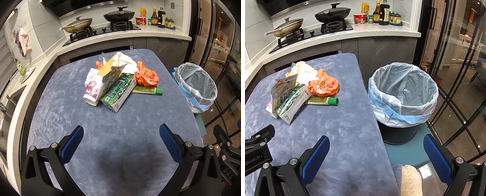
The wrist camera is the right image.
Say the depth of the surface at 323,29.
A: 580 millimeters
B: 825 millimeters
C: 407 millimeters
D: 286 millimeters
B

300 millimeters — is the lined bin at 403,90 closer than that to the camera?
A: Yes
B: No
B

What depth would a depth sensor at the camera report for the surface at 362,37?
A: 4083 millimeters
B: 1329 millimeters
C: 2330 millimeters
D: 758 millimeters
D

I want to know how far the surface at 416,177 is from the camera.
A: 310 millimeters
B: 524 millimeters
A

